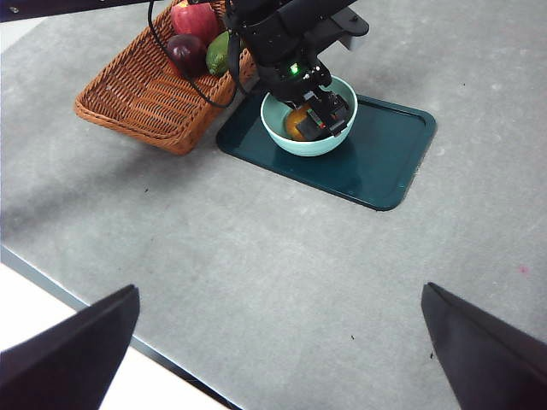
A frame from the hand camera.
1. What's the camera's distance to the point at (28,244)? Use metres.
Depth: 0.491 metres.
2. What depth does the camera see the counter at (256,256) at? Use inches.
It's 17.4 inches away.
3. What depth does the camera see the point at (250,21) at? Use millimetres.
It's roughly 370 millimetres from the lens.
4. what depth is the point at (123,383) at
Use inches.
About 15.2 inches from the camera.
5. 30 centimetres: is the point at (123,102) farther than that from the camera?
Yes
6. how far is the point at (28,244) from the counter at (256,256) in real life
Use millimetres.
My estimate is 296 millimetres.
